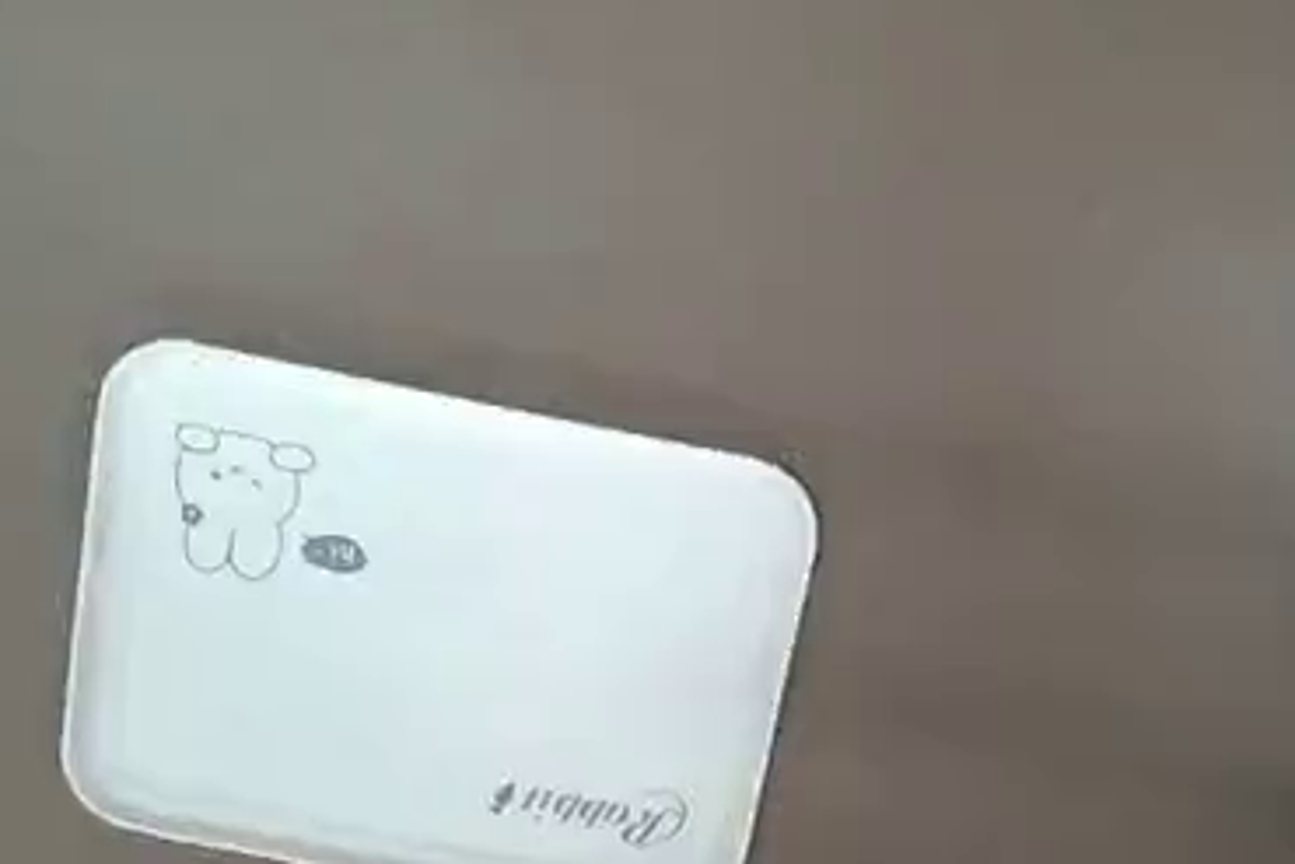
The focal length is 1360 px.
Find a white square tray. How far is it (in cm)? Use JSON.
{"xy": [411, 638], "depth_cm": 59.9}
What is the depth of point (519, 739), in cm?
60.9
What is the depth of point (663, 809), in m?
0.617
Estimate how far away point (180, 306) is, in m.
0.569
